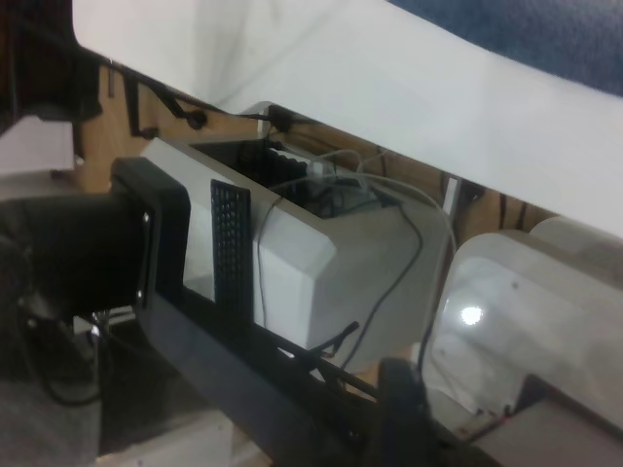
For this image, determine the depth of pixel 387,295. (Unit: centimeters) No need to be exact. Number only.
122
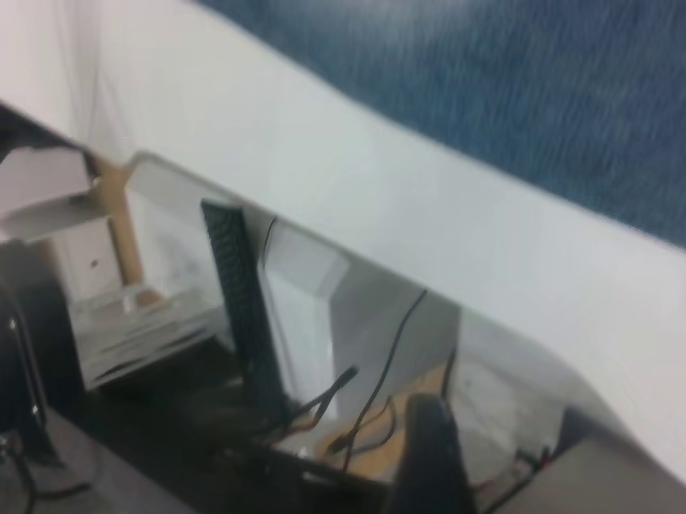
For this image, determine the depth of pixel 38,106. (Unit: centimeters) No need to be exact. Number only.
58
